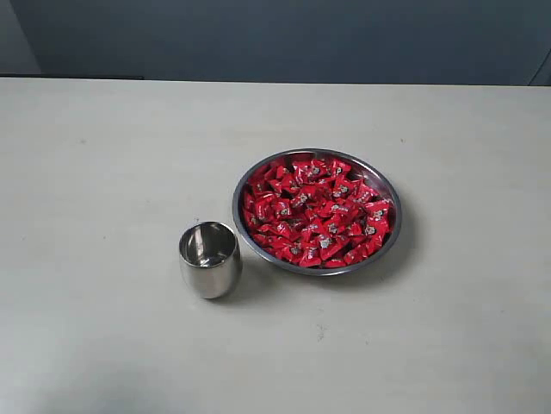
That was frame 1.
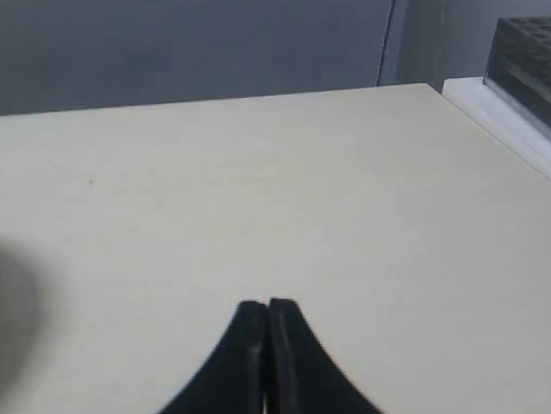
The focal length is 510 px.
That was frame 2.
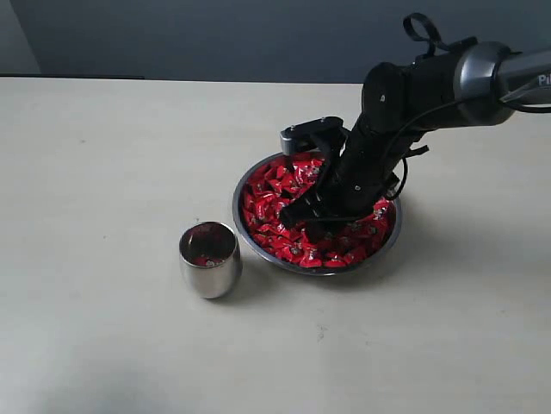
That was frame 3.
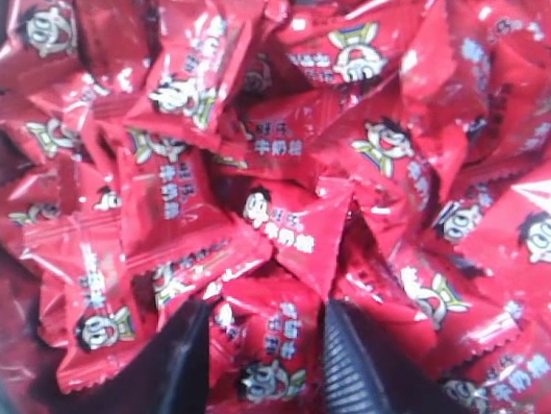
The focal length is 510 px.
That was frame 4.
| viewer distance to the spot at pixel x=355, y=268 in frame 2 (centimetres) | 40.1 |
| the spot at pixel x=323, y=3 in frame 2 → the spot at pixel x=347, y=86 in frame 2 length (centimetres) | 15.0 |
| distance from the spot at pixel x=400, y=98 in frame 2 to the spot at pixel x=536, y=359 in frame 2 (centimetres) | 40.3 |
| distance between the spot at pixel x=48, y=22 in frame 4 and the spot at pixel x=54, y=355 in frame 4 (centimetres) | 9.0 |
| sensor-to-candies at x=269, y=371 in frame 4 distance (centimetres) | 12.1 |
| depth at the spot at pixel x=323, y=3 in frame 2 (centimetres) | 78.8 |
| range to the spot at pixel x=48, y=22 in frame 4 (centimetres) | 13.0 |
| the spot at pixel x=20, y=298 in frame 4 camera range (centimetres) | 14.5 |
